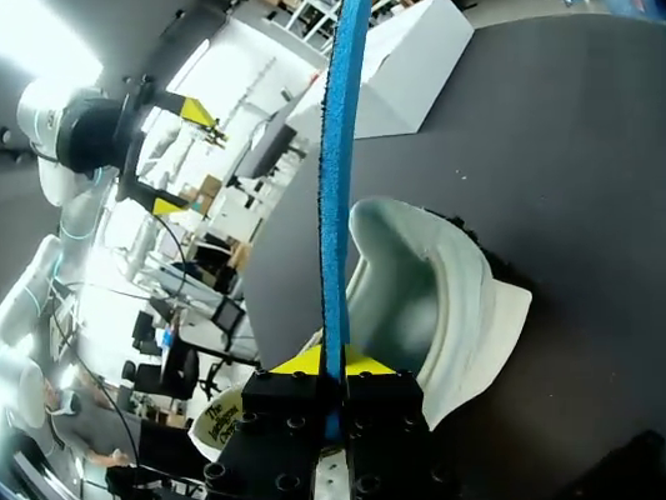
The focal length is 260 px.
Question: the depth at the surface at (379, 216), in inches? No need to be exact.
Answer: It's roughly 5 in from the lens.

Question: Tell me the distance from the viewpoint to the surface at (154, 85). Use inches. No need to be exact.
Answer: The camera is 7 in from the surface at (154, 85).

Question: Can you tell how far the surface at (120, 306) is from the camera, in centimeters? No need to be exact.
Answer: 362 cm.

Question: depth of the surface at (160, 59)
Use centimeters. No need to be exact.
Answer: Looks like 289 cm.

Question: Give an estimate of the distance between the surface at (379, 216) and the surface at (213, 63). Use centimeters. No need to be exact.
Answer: About 500 cm apart.

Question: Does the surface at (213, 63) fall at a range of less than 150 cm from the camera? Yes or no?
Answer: No.

